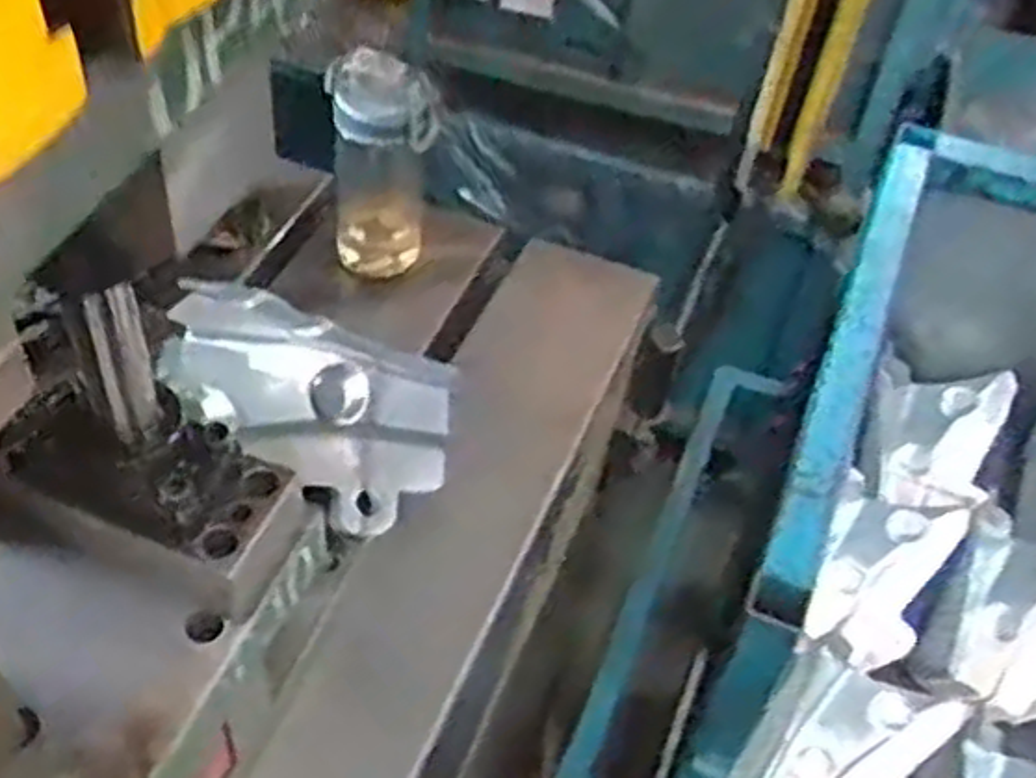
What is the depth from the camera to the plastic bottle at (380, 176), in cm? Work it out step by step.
Opposite edges: (373, 47), (392, 277)
Physical size across the view ≈ 18.3 cm
Size in the image = √((392 - 373)² + (277 - 47)²) = 231 px
Focal length ≈ 1140 px
Distance from the camera = focal length × physical size / size in the image = 1140 × 18.3 / 231 = 90.3 cm
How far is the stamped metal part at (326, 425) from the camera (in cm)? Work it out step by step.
Opposite edges: (157, 360), (445, 478)
Physical size across the view ≈ 19.8 cm
Size in the image = √((445 - 157)² + (478 - 360)²) = 311 px
Distance from the camera = focal length × physical size / size in the image = 1140 × 19.8 / 311 = 72.6 cm
